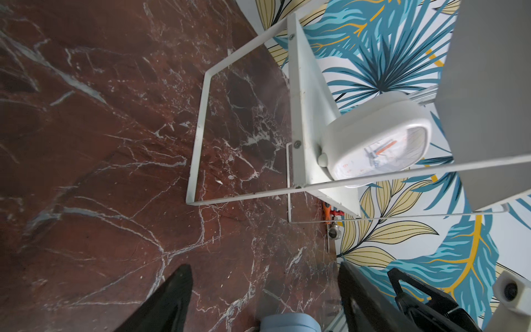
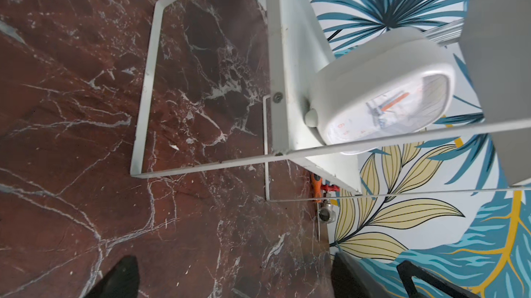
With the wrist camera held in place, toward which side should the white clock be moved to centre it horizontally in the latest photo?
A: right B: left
B
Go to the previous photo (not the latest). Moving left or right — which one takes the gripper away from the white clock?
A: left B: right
A
